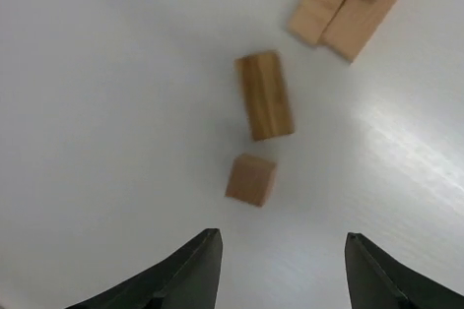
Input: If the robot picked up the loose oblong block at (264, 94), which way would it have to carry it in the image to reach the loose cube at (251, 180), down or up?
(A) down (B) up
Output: A
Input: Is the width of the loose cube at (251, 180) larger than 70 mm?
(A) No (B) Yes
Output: A
